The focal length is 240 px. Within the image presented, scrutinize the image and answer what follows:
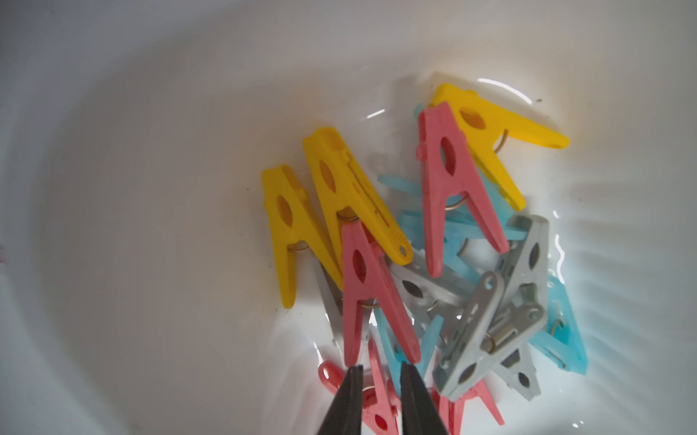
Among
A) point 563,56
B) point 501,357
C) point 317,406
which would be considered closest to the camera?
point 563,56

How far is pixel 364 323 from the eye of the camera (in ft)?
0.374

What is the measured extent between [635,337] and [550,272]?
4.1 cm

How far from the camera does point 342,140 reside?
0.326 feet

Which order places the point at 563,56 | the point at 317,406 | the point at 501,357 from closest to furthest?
the point at 563,56, the point at 501,357, the point at 317,406

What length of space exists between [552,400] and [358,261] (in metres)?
0.151

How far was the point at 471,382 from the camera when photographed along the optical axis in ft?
0.362

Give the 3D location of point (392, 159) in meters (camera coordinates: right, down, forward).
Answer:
(0.016, -0.026, 0.106)

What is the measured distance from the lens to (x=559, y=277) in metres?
0.124

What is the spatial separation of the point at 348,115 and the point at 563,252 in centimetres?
12.1

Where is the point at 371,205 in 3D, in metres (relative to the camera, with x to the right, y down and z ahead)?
(0.006, -0.006, 0.098)

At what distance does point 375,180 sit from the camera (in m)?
0.109

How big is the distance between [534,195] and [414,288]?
0.068 metres

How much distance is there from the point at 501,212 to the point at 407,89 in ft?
0.206

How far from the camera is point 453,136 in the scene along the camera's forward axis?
0.298ft

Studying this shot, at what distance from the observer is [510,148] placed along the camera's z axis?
0.343 ft

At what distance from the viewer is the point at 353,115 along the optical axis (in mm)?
99

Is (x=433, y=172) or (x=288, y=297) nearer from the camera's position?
(x=433, y=172)

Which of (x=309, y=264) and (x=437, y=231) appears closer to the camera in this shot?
(x=437, y=231)

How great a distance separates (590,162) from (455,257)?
0.220ft

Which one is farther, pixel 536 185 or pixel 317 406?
pixel 317 406

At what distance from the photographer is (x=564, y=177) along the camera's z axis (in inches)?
4.27

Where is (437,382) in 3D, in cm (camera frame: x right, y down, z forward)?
(3.6, 6.7, 10.9)
